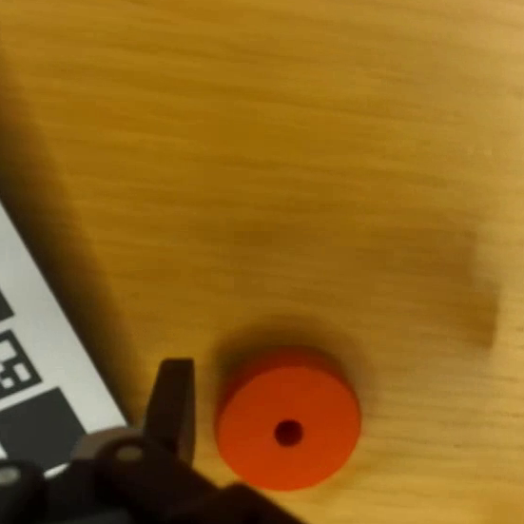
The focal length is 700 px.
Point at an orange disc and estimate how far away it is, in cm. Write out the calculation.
Location: (289, 409)
Endpoints: (220, 454), (351, 388)
Span in the image = sqrt((351 - 220)**2 + (454 - 388)**2) = 147 px
Real span ~ 3.7 cm
Distance from the camera = focal length * real span / span in the image = 700 * 3.7 / 147 = 17.6 cm
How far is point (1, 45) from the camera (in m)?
0.15
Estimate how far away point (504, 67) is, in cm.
15.8
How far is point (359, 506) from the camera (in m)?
0.20
